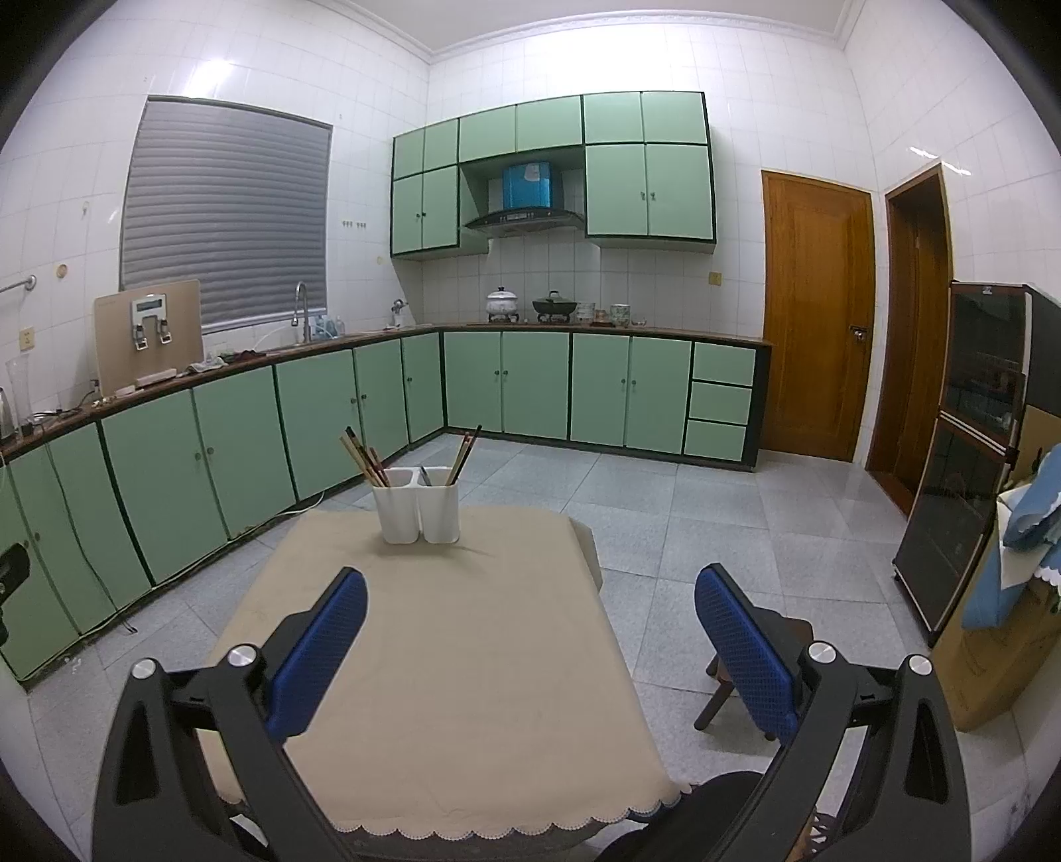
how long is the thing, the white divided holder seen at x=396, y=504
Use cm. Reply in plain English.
Measured end to end, the white divided holder seen at x=396, y=504 is approximately 13.8 centimetres.
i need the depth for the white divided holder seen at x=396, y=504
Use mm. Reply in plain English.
The estimated depth of the white divided holder seen at x=396, y=504 from the camera is 675 millimetres.
